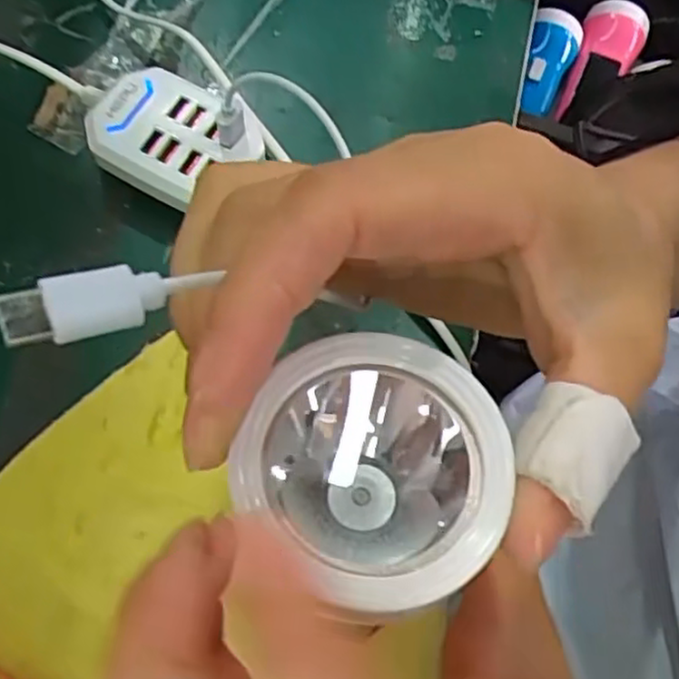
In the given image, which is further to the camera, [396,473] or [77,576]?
[77,576]

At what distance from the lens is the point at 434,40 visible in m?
0.37

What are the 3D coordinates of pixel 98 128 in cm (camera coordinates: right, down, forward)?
(-10.3, -9.1, 31.3)

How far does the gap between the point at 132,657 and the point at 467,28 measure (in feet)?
1.15

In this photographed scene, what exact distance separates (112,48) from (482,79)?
185mm

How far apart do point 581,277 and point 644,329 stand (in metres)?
0.02

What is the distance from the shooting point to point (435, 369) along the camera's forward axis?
14.5 cm

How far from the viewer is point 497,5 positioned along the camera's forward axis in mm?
383

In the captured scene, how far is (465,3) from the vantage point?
15.04 inches

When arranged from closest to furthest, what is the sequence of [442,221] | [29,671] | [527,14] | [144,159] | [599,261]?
[442,221] → [599,261] → [29,671] → [144,159] → [527,14]

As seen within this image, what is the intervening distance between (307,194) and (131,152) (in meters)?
0.21

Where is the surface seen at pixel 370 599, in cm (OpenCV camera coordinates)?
(0.5, 4.4, 12.4)

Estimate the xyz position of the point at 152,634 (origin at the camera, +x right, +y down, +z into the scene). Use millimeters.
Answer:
(-31, 49, 121)

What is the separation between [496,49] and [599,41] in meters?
0.29

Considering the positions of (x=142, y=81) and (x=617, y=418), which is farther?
(x=142, y=81)

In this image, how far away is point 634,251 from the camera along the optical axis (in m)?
0.16

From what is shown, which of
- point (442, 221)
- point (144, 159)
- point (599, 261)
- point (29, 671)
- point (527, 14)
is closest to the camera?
point (442, 221)

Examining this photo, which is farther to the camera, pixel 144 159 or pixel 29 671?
pixel 144 159

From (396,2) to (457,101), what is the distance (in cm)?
6.5

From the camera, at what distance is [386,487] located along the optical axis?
0.16 metres

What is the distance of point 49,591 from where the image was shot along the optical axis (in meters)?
0.27

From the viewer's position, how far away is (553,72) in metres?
0.58

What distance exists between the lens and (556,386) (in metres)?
0.14
